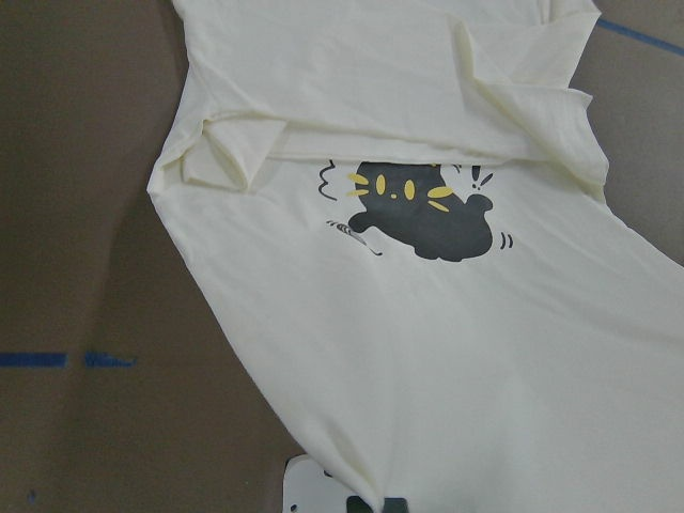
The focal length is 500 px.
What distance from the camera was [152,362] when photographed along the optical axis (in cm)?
38.9

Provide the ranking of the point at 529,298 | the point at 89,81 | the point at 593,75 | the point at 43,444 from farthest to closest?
1. the point at 593,75
2. the point at 529,298
3. the point at 89,81
4. the point at 43,444

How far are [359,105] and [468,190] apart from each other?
0.131 metres

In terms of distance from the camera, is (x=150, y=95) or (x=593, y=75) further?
(x=593, y=75)

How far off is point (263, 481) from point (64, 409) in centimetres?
15.9

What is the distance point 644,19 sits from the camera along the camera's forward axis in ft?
2.030

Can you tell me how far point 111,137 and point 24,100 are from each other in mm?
63

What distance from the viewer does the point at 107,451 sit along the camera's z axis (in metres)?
0.371

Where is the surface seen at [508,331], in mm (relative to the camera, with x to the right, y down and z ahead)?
(135, 59, 405)

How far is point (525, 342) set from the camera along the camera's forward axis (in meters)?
0.405

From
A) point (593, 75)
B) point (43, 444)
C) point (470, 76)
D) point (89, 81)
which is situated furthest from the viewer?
point (593, 75)

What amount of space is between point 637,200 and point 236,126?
19.07 inches

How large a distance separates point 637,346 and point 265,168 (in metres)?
0.351

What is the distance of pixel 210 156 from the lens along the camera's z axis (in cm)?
40.3

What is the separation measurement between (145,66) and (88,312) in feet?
0.653

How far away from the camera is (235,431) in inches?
15.79

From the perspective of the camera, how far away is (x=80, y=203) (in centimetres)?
38.0

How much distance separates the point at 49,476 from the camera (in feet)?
1.167

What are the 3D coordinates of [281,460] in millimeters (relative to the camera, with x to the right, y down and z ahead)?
(-49, 162, 402)

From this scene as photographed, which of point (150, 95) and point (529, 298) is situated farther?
point (529, 298)

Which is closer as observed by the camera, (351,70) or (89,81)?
(89,81)

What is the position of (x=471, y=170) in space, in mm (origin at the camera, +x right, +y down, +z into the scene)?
(128, -88, 491)

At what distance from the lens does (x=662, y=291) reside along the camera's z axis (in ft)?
1.491
